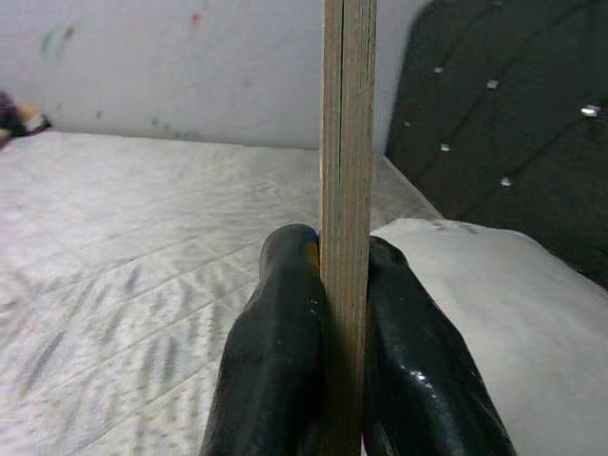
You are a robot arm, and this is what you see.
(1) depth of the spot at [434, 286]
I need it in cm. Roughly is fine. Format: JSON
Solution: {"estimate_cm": 53}
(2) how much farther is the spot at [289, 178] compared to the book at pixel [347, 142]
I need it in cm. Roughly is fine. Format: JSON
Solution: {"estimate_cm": 110}
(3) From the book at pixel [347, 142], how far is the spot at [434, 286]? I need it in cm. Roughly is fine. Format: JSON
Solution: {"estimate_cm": 50}
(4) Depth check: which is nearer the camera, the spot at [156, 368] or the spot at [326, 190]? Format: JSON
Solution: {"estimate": "spot at [326, 190]"}
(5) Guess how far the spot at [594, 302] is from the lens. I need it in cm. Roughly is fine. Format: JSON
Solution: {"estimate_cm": 48}
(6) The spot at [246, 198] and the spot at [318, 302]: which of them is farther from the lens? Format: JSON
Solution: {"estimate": "spot at [246, 198]"}
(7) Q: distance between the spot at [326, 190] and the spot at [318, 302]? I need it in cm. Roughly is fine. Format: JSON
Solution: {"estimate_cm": 2}
